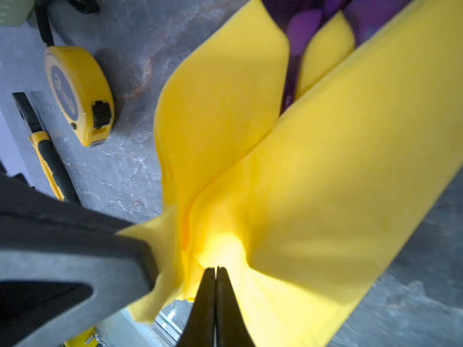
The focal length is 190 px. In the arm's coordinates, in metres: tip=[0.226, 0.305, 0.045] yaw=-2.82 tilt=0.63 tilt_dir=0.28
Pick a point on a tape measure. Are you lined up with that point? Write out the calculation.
Tape measure: at (79, 86)
Where the gripper would land, going straight down: (229, 254)
Gap right in the picture ≈ -0.110 m
Gap up in the picture ≈ 0.076 m
Picture right, in the arm's axes = (cos(yaw), sin(yaw)) = (cos(-2.82), sin(-2.82)) = (-0.949, -0.316)
Picture up, in the arm's axes = (-sin(yaw), cos(yaw)) = (0.316, -0.949)
Move = gap right * picture right + gap up * picture up = -0.110 * (-0.949, -0.316) + 0.076 * (0.316, -0.949) = (0.128, -0.037) m
New position = tip + move = (0.226, 0.305) + (0.128, -0.037) = (0.354, 0.268) m
Distance to move = sqrt(0.128^2 + (-0.037)^2) = 0.133 m
Lined up (within 0.02 m)? 0.133 >= 0.02, so no
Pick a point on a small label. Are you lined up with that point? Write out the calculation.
Small label: at (62, 87)
Where the gripper would land, going straight down: (229, 254)
Gap right in the picture ≈ -0.133 m
Gap up in the picture ≈ 0.074 m
Picture right, in the arm's axes = (cos(yaw), sin(yaw)) = (cos(-2.82), sin(-2.82)) = (-0.949, -0.316)
Picture up, in the arm's axes = (-sin(yaw), cos(yaw)) = (0.316, -0.949)
Move = gap right * picture right + gap up * picture up = -0.133 * (-0.949, -0.316) + 0.074 * (0.316, -0.949) = (0.150, -0.028) m
New position = tip + move = (0.226, 0.305) + (0.150, -0.028) = (0.376, 0.277) m
Distance to move = sqrt(0.150^2 + (-0.028)^2) = 0.153 m
Lined up (within 0.02 m)? 0.153 >= 0.02, so no
